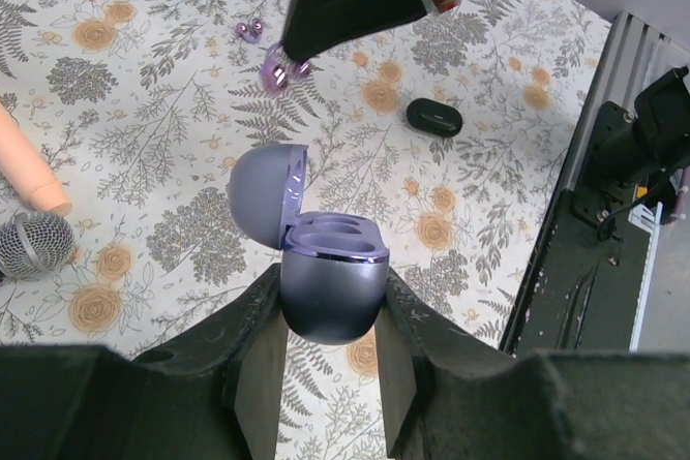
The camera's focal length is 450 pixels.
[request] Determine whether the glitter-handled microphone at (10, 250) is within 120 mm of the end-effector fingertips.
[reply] no
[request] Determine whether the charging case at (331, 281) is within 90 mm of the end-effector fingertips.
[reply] yes
